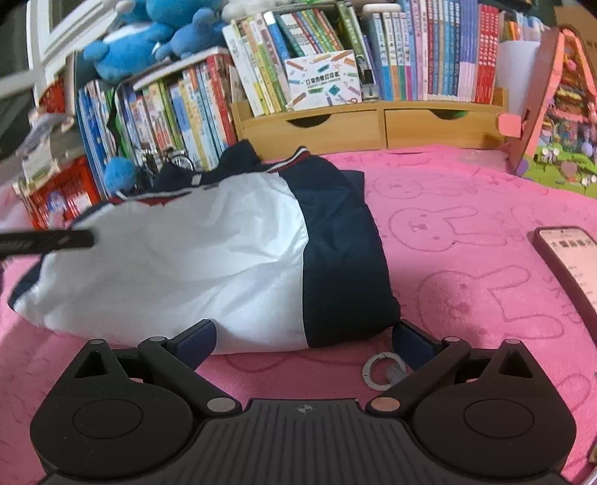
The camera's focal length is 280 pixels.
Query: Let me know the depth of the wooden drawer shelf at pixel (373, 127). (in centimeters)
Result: The camera is 40.7 centimeters from the wooden drawer shelf at pixel (373, 127).
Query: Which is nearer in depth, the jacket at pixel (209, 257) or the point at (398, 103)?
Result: That's the jacket at pixel (209, 257).
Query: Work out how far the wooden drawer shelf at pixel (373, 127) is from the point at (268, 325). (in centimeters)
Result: They're about 38.2 centimeters apart.
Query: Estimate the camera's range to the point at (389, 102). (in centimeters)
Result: The camera is 38.5 centimeters from the point at (389, 102).
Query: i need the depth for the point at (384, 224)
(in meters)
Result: Roughly 0.249 meters.
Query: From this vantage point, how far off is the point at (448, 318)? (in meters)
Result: Looks like 0.154 meters.
